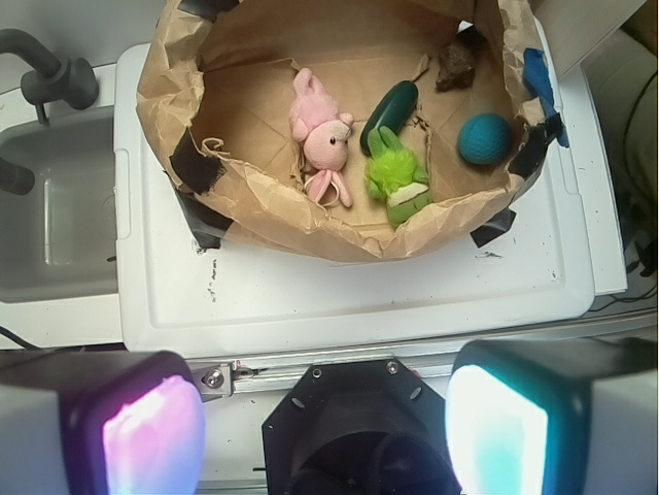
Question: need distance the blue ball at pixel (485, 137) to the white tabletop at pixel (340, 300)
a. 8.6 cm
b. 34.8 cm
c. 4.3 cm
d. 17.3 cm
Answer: d

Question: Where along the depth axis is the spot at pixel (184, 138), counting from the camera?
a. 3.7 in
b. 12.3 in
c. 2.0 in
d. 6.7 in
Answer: d

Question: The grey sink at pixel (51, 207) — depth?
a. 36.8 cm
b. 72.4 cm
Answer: a

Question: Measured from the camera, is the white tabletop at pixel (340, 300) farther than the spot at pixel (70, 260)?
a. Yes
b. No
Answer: b

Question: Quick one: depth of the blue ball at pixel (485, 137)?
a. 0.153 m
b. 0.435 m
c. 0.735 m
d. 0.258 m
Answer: d

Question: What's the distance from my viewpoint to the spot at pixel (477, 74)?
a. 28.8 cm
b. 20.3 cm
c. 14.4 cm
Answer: a

